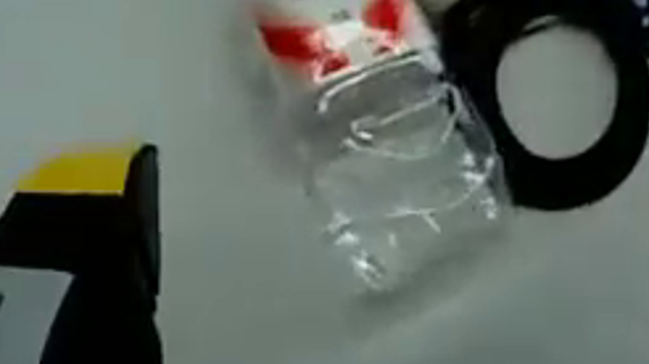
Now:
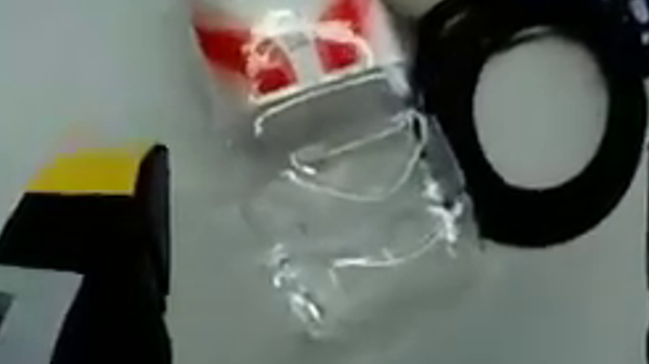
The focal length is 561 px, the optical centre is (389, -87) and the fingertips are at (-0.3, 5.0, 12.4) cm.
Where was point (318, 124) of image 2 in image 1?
[370, 99]
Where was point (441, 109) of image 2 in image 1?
[471, 85]
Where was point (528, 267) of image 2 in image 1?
[554, 224]
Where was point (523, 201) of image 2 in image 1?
[546, 168]
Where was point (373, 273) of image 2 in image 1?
[423, 228]
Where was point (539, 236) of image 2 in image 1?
[561, 201]
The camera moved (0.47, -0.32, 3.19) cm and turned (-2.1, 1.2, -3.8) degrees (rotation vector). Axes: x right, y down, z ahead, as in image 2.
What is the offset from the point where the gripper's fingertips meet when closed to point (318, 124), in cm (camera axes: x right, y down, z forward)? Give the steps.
Match in image 1: (370, 99)
Lens distortion: too large to triangulate
Estimated depth: about 12.6 cm
Right of the camera: about -1.7 cm
Down from the camera: about 5.0 cm
Offset = (right, down, depth) - fingertips = (-1.7, 5.0, 12.6) - (-0.3, 5.0, 12.4) = (-1.4, 0.0, 0.2) cm
Would the fingertips close on that exact spot? yes
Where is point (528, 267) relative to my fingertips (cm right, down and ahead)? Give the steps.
Match in image 1: (554, 224)
Lens distortion: too large to triangulate
Estimated depth: about 16.5 cm
Right of the camera: about 4.9 cm
Down from the camera: about 12.5 cm
Offset = (right, down, depth) - fingertips = (4.9, 12.5, 16.5) - (-0.3, 5.0, 12.4) = (5.2, 7.5, 4.1) cm
Would the fingertips close on that exact spot? no
